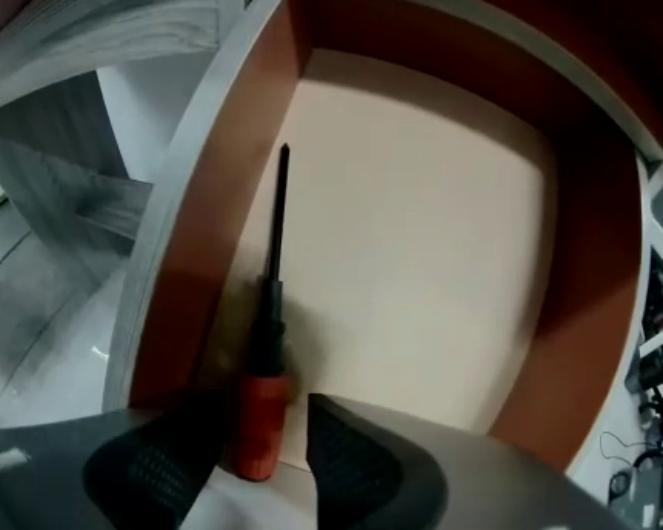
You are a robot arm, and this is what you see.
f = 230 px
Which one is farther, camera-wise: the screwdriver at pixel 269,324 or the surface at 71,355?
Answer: The surface at 71,355 is the more distant one.
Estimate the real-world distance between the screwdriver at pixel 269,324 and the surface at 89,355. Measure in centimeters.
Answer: approx 77.3 centimeters
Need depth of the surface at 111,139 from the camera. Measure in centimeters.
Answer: 44.7 centimeters, roughly.
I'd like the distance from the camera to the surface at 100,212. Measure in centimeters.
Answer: That's 41.6 centimeters.
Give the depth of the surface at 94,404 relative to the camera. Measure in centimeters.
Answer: 34.7 centimeters, roughly.
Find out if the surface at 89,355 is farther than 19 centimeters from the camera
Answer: yes
